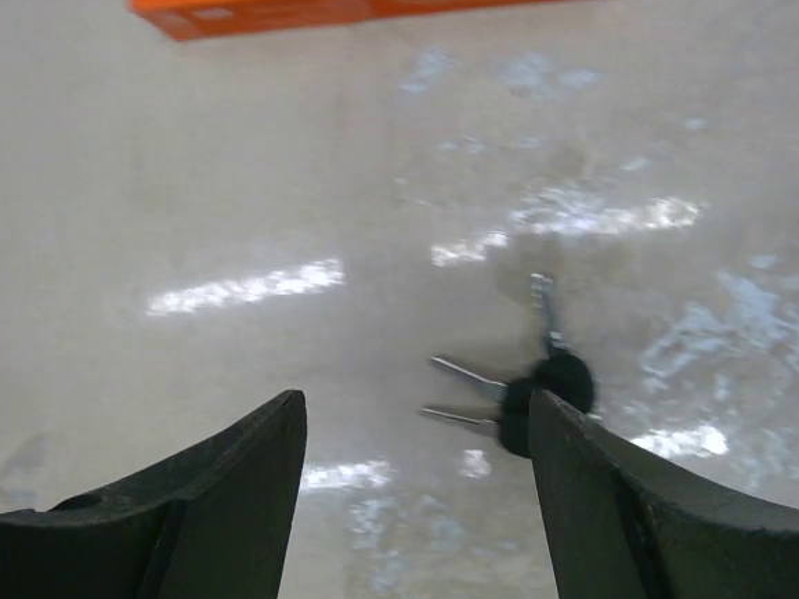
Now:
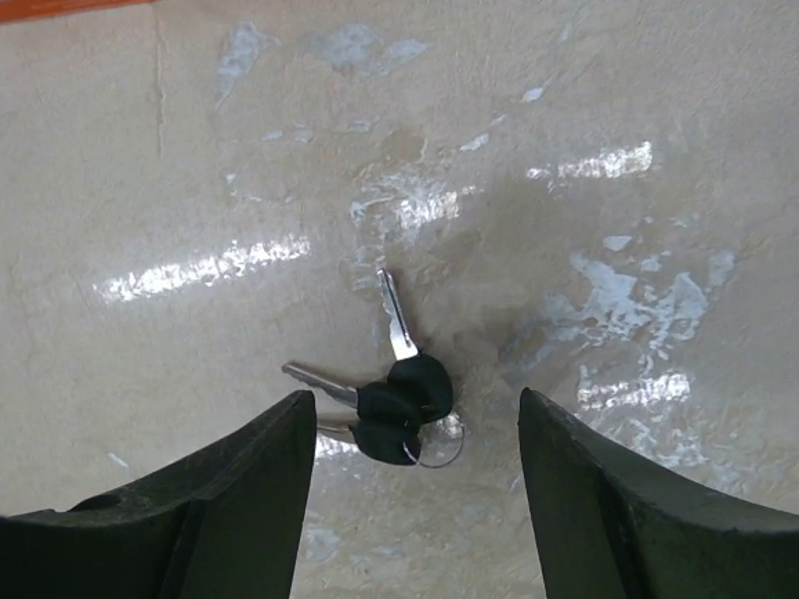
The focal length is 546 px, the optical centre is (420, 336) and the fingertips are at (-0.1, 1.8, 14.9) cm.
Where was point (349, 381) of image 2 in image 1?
[493, 376]
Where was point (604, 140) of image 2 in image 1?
[760, 168]
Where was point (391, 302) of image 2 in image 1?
[543, 304]
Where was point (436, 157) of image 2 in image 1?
[597, 174]
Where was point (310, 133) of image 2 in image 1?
[481, 146]
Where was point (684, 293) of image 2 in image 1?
out of view
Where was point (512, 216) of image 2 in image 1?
[664, 232]
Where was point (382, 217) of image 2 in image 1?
[541, 226]
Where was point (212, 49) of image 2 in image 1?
[397, 68]
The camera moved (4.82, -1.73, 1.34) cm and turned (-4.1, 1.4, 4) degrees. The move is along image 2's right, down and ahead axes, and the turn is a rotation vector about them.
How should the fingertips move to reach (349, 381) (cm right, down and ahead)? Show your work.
Same point in image 1: (493, 376)
Lens distortion: small
Corrected for the turn = (493, 376) rotated by (4.1, -1.4, -4) degrees = (481, 332)
Shift in x = 481 − 349 = 132 px
Pixels from centre = 481 − 420 = 61 px
Depth = (focal length × move right − pixels from centre × move ahead) / shift = (546 × 4.82 − 61 × 1.34) / 132 = (2631.72 − 81.74) / 132 = 2549.98 / 132 = 19.3 cm
Right of the camera = (x − centre x) × depth / focal length = (349 − 420) × 19.3 / 546 = -2.5 cm
Down from the camera = (y − centre y) × depth / focal length = (381 − 336) × 19.3 / 546 = 1.6 cm
Offset = (right, down, depth) − fingertips = (-2.5, 1.6, 19.3) − (-0.1, 1.8, 14.9) = (-2.4, -0.2, 4.4) cm
Is that point where the fingertips would close? no
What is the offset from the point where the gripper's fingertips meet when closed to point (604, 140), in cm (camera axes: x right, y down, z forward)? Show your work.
Same point in image 1: (760, 168)
Lens distortion: small
Corrected for the turn = (760, 168) rotated by (4.1, -1.4, -4) degrees = (736, 104)
Shift in x = 736 − 604 = 132 px
Pixels from centre = 736 − 420 = 316 px
Depth = (focal length × move right − pixels from centre × move ahead) / shift = (546 × 4.82 − 316 × 1.34) / 132 = (2631.72 − 423.44) / 132 = 2208.28 / 132 = 16.7 cm
Right of the camera = (x − centre x) × depth / focal length = (604 − 420) × 16.7 / 546 = 5.6 cm
Down from the camera = (y − centre y) × depth / focal length = (140 − 336) × 16.7 / 546 = -6.0 cm
Offset = (right, down, depth) − fingertips = (5.6, -6.0, 16.7) − (-0.1, 1.8, 14.9) = (5.7, -7.8, 1.8) cm
Is that point where the fingertips would close? no
